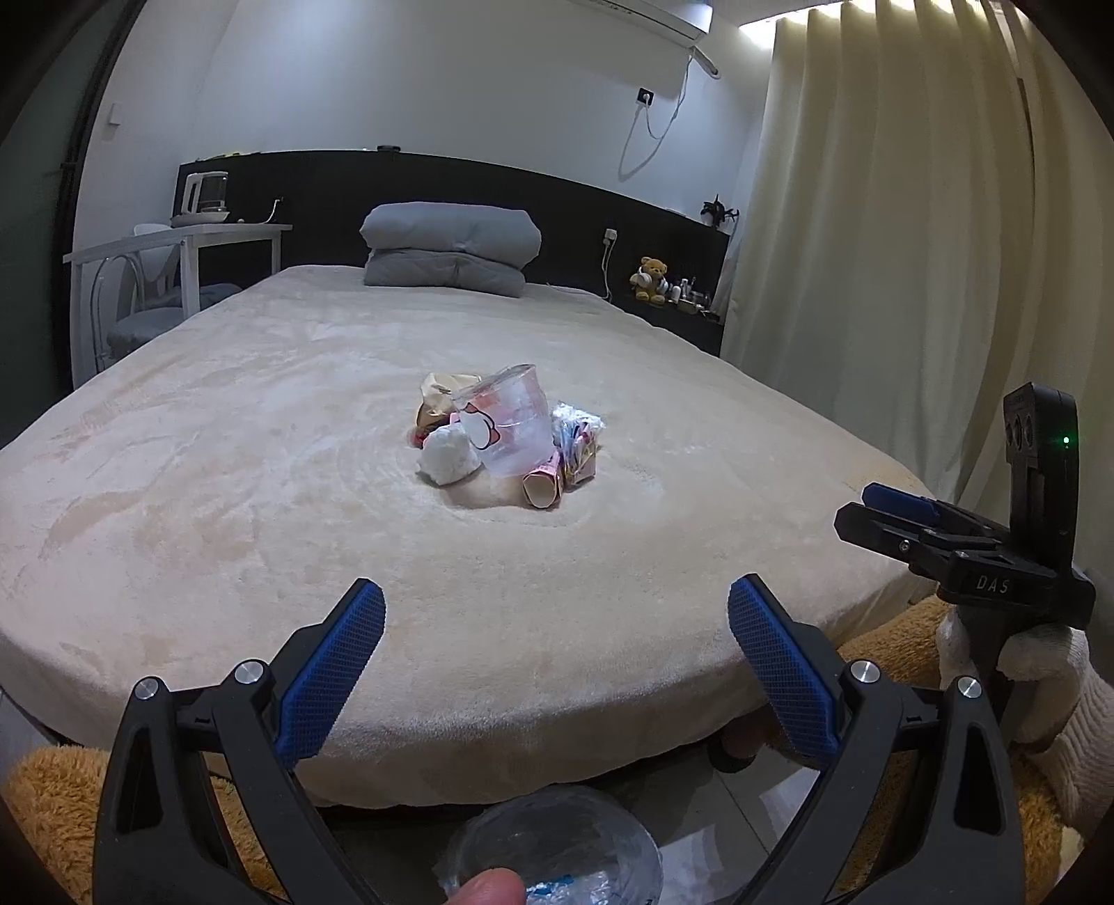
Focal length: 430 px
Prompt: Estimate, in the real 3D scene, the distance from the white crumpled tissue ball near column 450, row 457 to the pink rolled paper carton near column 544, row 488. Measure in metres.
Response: Straight line: 0.080 metres.

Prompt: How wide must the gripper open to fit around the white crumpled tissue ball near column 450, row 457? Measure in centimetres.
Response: My estimate is 4.8 centimetres.

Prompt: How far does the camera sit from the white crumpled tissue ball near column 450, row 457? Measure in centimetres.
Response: 34.0 centimetres from the camera.

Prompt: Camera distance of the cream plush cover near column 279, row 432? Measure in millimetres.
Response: 351 millimetres from the camera.

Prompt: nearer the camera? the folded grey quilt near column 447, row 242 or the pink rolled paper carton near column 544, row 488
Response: I'd say the pink rolled paper carton.

